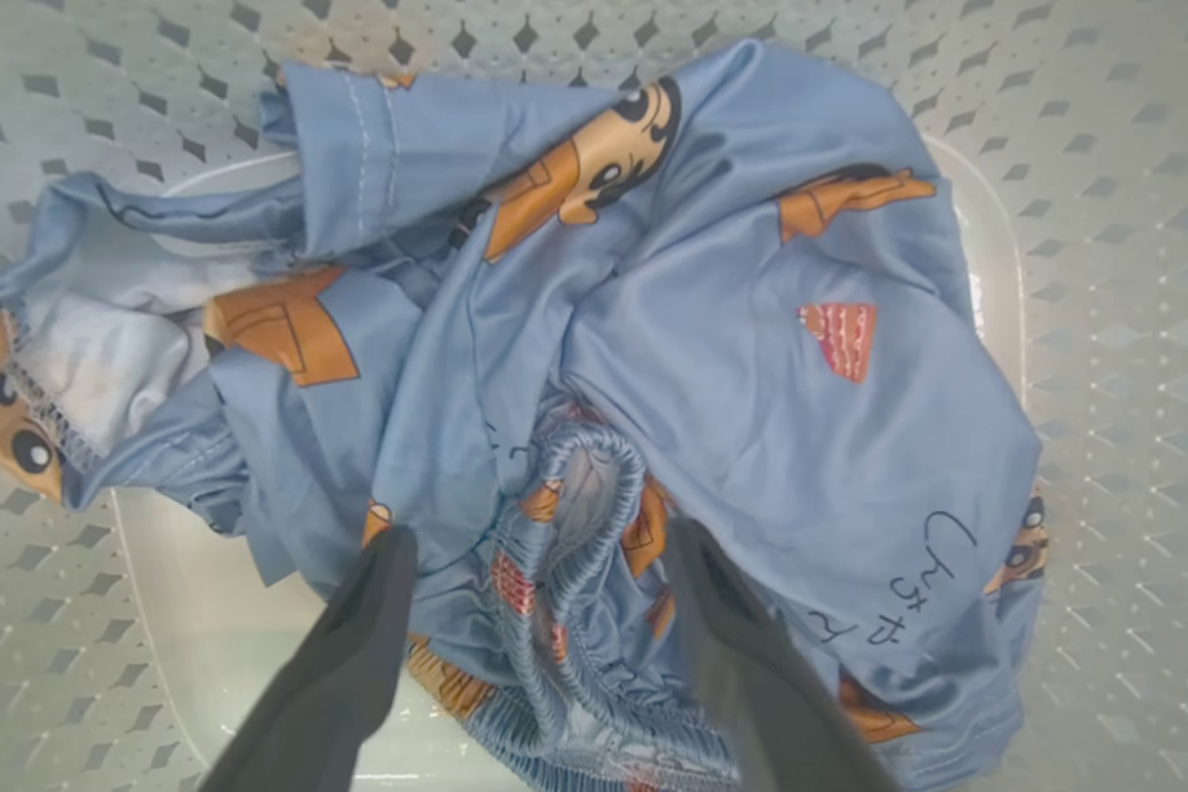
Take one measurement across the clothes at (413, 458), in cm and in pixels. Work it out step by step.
Physical span: about 22.2 cm
Edge pixels: (18, 479), (1032, 427)
Span in the image = sqrt((1032 - 18)^2 + (479 - 427)^2) = 1015 px
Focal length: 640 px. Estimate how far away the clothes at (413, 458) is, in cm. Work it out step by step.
Depth = focal length * physical span / span in the image = 640 * 22.2 / 1015 = 14.0 cm
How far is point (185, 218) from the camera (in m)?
0.116
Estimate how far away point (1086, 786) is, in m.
0.143
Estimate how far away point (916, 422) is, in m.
0.146
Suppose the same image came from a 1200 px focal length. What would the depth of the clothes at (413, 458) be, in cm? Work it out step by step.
Depth = focal length * physical span / span in the image = 1200 * 22.2 / 1015 = 26.2 cm
